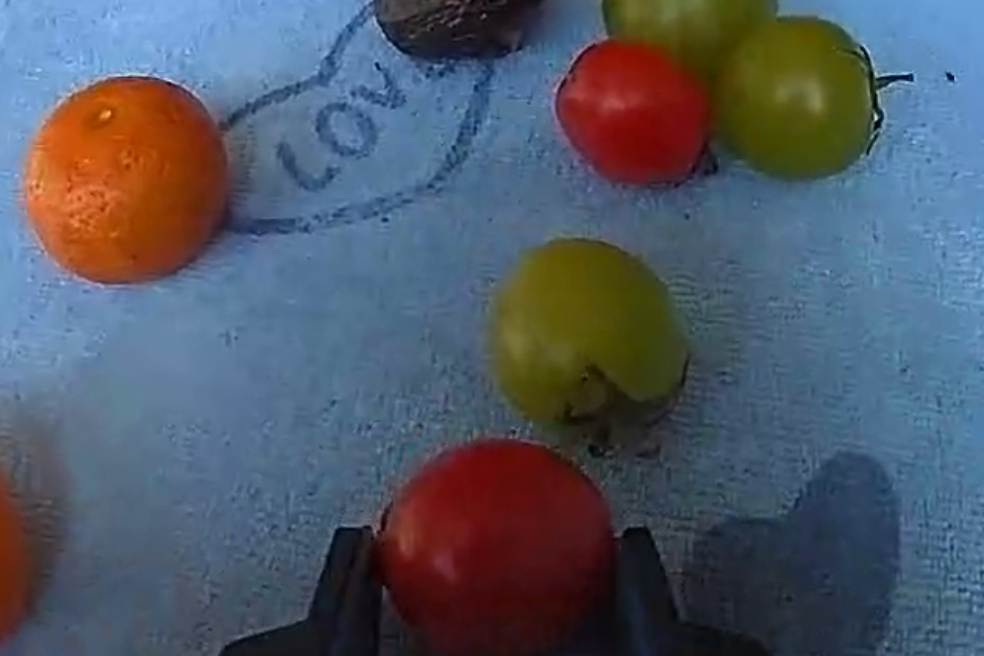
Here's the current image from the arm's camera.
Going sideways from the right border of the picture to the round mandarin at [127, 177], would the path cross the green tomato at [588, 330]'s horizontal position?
Yes
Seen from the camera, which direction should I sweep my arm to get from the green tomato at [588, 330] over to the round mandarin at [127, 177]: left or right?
Left
